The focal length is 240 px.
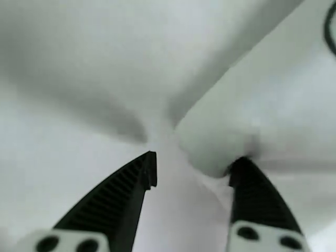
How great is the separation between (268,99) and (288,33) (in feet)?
0.10

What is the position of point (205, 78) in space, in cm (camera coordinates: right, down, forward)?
(1.8, -2.4, 11.9)

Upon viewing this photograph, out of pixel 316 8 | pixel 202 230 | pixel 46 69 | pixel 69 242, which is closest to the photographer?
pixel 69 242

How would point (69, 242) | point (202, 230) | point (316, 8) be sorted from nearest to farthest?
1. point (69, 242)
2. point (316, 8)
3. point (202, 230)

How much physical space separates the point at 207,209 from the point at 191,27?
0.401ft

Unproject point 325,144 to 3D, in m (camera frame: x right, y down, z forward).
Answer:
(0.086, 0.010, 0.130)

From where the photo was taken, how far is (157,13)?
10.3 centimetres

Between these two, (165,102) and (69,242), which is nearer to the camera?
(69,242)

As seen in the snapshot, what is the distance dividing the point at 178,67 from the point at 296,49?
5.4 centimetres

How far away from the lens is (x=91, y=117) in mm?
133

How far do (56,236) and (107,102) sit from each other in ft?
0.23

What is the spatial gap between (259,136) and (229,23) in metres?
0.06

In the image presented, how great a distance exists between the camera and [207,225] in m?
0.18

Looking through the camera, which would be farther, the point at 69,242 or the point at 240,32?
the point at 240,32

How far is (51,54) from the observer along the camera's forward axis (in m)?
0.12

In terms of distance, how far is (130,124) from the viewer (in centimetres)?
13.5

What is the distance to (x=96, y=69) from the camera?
0.12 m

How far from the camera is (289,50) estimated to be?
0.358ft

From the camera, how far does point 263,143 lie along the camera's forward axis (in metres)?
0.13

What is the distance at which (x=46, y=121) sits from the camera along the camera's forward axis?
13.6cm

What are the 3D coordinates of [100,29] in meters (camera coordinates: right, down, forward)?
(-0.031, -0.044, 0.108)

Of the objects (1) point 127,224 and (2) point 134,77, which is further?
(2) point 134,77

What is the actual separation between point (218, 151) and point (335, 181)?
0.235 feet
